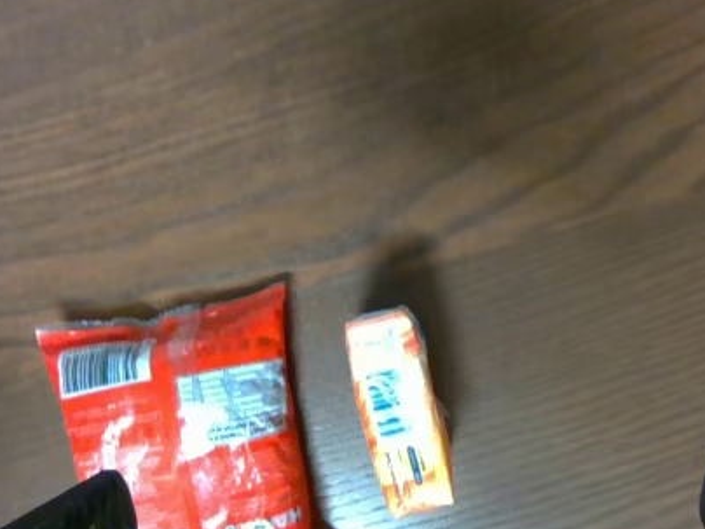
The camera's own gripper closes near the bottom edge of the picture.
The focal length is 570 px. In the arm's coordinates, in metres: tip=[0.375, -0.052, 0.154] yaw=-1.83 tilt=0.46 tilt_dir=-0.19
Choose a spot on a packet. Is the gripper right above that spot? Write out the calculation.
Packet: at (395, 398)
Where the gripper would land: (415, 407)
Offset right in the image ~ -0.007 m
Offset up in the image ~ 0.003 m
Image right, in the arm's axes = (cos(yaw), sin(yaw)) = (cos(-1.83), sin(-1.83)) = (-0.256, -0.967)
Image up, in the arm's axes = (-sin(yaw), cos(yaw)) = (0.967, -0.256)
Move = offset right * image right + offset up * image up = -0.007 * (-0.256, -0.967) + 0.003 * (0.967, -0.256) = (0.005, 0.006) m
New position = tip + move = (0.375, -0.052) + (0.005, 0.006) = (0.380, -0.046) m
Length of the move = sqrt(0.005**2 + 0.006**2) = 0.008 m
Lined up (within 0.02 m)? 0.008 < 0.02, so yes
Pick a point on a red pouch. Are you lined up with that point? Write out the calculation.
Red pouch: at (170, 383)
Where the gripper would land: (415, 407)
Offset right in the image ~ -0.101 m
Offset up in the image ~ 0.005 m
Image right, in the arm's axes = (cos(yaw), sin(yaw)) = (cos(-1.83), sin(-1.83)) = (-0.256, -0.967)
Image up, in the arm's axes = (-sin(yaw), cos(yaw)) = (0.967, -0.256)
Move = offset right * image right + offset up * image up = -0.101 * (-0.256, -0.967) + 0.005 * (0.967, -0.256) = (0.031, 0.096) m
New position = tip + move = (0.375, -0.052) + (0.031, 0.096) = (0.406, 0.044) m
Length of the move = sqrt(0.031**2 + 0.096**2) = 0.101 m
Lined up (within 0.02 m)? 0.101 >= 0.02, so no
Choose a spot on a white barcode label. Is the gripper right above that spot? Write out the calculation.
White barcode label: at (100, 367)
Where the gripper would land: (415, 407)
Offset right in the image ~ -0.131 m
Offset up in the image ~ 0.012 m
Image right, in the arm's axes = (cos(yaw), sin(yaw)) = (cos(-1.83), sin(-1.83)) = (-0.256, -0.967)
Image up, in the arm's axes = (-sin(yaw), cos(yaw)) = (0.967, -0.256)
Move = offset right * image right + offset up * image up = -0.131 * (-0.256, -0.967) + 0.012 * (0.967, -0.256) = (0.045, 0.124) m
New position = tip + move = (0.375, -0.052) + (0.045, 0.124) = (0.420, 0.072) m
Length of the move = sqrt(0.045**2 + 0.124**2) = 0.132 m
Lined up (within 0.02 m)? 0.132 >= 0.02, so no
